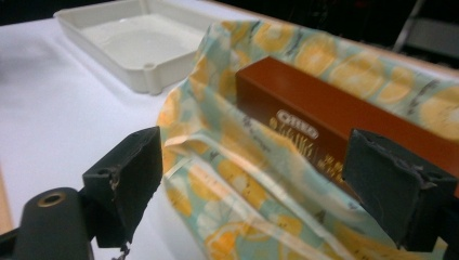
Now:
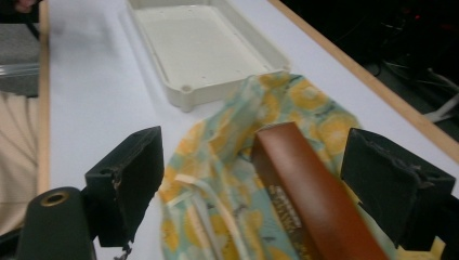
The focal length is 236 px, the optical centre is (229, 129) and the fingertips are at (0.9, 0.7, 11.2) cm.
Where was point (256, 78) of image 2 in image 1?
[217, 23]
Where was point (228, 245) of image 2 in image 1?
[250, 183]
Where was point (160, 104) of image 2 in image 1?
[126, 95]
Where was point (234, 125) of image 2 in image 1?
[211, 63]
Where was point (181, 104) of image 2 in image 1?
[148, 87]
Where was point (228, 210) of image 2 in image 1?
[236, 153]
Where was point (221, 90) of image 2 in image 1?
[183, 66]
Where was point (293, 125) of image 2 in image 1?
[270, 58]
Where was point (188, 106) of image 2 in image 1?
[157, 88]
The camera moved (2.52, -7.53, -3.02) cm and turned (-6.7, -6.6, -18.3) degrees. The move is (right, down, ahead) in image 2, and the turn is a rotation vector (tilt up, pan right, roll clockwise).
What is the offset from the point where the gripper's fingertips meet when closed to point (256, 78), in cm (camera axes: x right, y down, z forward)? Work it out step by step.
Match in image 1: (217, 23)
Lens distortion: small
With the camera's turn undone = (217, 23) rotated by (6.7, 6.6, 18.3) degrees = (285, -7)
Disparity in y = -7 - 78 = -85 px
Pixels from centre = -7 - 129 = -136 px
Depth = (focal length * move down - pixels from centre * move ahead) / disparity = (236 * (-7.53) - (-136) * (-3.02)) / (-85) = (-1777.08 - 410.72) / (-85) = -2187.8 / (-85) = 25.7 cm
Right of the camera = (x - centre x) * depth / focal length = (256 - 229) * 25.7 / 236 = 2.9 cm
Down from the camera = (y - centre y) * depth / focal length = (78 - 129) * 25.7 / 236 = -5.6 cm
Offset = (right, down, depth) - fingertips = (2.9, -5.6, 25.7) - (0.9, 0.7, 11.2) = (2.0, -6.3, 14.5) cm
If I closed now, would that point be between the fingertips? no
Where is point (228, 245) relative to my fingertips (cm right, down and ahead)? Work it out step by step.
Match in image 1: (250, 183)
Lens distortion: small
With the camera's turn undone = (250, 183) rotated by (6.7, 6.6, 18.3) degrees = (263, 164)
Disparity in y = 164 - 245 = -81 px
Pixels from centre = 164 - 129 = 35 px
Depth = (focal length * move down - pixels from centre * move ahead) / disparity = (236 * (-7.53) - 35 * (-3.02)) / (-81) = (-1777.08 - (-105.7)) / (-81) = -1671.38 / (-81) = 20.6 cm
Right of the camera = (x - centre x) * depth / focal length = (228 - 229) * 20.6 / 236 = -0.1 cm
Down from the camera = (y - centre y) * depth / focal length = (245 - 129) * 20.6 / 236 = 10.1 cm
Offset = (right, down, depth) - fingertips = (-0.1, 10.1, 20.6) - (0.9, 0.7, 11.2) = (-1.0, 9.4, 9.4) cm
If I closed now, would that point be between the fingertips? no
